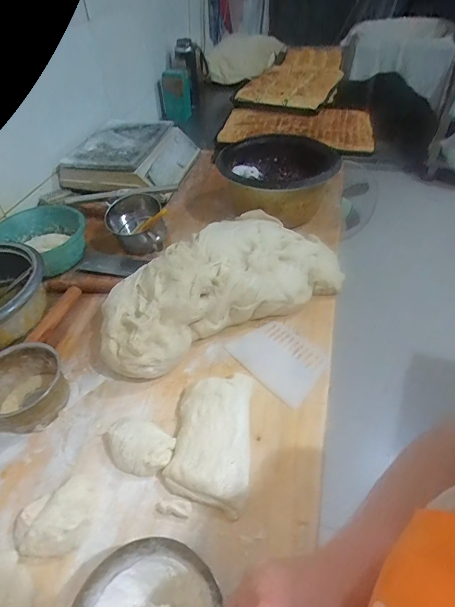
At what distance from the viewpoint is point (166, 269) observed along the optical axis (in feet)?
2.245

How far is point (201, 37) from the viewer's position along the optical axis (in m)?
1.636

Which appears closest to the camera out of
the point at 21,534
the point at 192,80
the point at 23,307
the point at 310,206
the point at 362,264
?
the point at 21,534

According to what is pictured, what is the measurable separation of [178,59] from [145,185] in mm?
726

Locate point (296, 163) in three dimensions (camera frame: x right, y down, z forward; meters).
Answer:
(0.174, -0.354, 0.933)

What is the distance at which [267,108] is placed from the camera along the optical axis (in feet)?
4.261

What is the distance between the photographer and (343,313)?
7.165ft

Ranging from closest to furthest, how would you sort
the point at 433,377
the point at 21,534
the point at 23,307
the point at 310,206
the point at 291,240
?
the point at 21,534 → the point at 23,307 → the point at 291,240 → the point at 310,206 → the point at 433,377

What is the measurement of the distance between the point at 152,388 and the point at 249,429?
0.186 metres

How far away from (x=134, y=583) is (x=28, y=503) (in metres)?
0.190

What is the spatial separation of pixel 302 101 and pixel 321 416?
1122mm

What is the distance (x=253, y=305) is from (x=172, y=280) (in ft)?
0.522

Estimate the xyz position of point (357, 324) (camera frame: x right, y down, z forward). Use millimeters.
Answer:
(798, 130, 2262)

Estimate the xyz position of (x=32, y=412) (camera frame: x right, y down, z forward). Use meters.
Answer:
(-0.302, 0.169, 0.571)

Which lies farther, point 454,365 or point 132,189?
point 454,365

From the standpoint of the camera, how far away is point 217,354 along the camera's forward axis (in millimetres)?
699

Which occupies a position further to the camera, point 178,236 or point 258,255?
point 178,236

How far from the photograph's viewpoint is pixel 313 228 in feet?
3.064

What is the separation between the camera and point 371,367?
2.365 m

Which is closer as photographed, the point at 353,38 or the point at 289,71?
the point at 289,71

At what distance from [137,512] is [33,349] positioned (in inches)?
12.41

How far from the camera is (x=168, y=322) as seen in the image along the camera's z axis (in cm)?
64.3

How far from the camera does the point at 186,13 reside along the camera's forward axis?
1.500 metres
